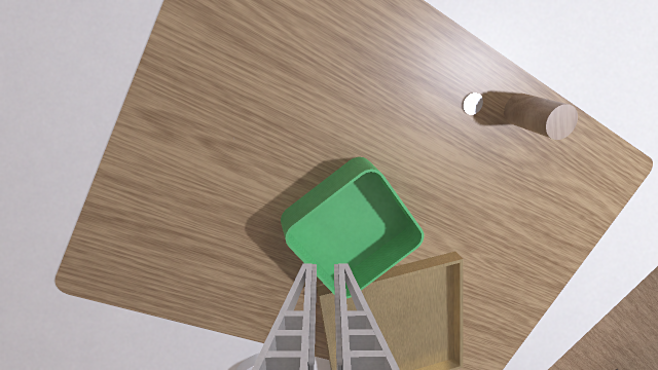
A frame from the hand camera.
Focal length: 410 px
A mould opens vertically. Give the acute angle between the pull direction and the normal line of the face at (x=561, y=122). Approx. 0 deg.
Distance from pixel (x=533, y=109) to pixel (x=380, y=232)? Approx. 0.221 m.
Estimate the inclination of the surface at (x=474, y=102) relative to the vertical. Approx. 90 deg.
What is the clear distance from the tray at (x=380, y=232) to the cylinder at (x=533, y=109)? Approx. 0.162 m.
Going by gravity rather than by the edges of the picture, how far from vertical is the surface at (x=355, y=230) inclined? Approx. 90 deg.
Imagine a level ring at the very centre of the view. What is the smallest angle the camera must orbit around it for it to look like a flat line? Approx. 65 deg.
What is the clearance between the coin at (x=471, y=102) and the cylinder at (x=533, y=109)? Approx. 0.032 m.
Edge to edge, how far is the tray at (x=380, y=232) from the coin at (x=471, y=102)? Approx. 0.123 m.
